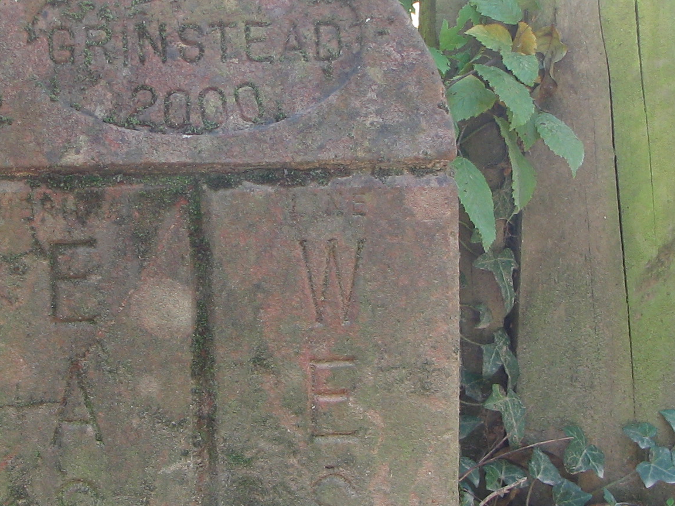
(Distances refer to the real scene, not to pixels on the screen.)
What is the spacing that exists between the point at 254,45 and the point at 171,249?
12.0 inches

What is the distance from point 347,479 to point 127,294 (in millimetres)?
416

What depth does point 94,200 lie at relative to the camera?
68.1 inches

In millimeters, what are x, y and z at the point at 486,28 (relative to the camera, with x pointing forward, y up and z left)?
(2151, 375, -245)

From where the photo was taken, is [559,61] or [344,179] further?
[559,61]

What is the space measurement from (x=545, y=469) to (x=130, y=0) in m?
1.18

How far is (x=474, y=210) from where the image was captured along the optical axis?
6.92 ft

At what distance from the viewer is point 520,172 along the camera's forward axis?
2.18 meters

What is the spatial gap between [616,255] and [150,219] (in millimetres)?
953

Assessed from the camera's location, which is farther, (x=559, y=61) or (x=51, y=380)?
(x=559, y=61)

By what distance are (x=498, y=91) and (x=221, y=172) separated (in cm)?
56

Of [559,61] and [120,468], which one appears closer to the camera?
[120,468]

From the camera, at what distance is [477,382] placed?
2.38 meters

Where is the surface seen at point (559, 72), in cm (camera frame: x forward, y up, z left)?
(225, 31, -38)

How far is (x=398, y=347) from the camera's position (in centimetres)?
182

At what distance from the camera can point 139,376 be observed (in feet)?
5.85

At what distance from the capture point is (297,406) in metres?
1.82

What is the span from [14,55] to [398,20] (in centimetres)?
53

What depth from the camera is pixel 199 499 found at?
183 centimetres

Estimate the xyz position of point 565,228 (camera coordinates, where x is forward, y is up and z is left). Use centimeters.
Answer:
(231, 4, -40)

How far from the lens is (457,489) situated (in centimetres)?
193
